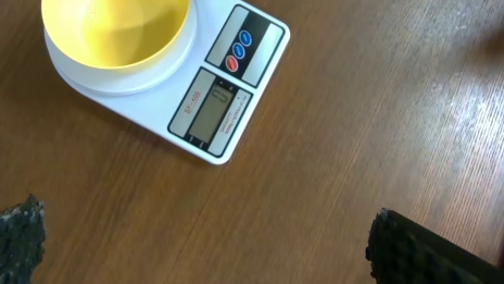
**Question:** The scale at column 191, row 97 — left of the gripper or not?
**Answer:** Yes.

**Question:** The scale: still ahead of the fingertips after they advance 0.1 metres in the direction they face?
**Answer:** Yes.

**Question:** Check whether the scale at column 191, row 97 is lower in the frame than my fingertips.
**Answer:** No.

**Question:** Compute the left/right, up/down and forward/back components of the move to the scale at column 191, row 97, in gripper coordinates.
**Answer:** Left 0.019 metres; down 0.067 metres; forward 0.222 metres.

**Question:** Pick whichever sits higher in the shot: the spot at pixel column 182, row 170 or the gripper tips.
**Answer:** The spot at pixel column 182, row 170.

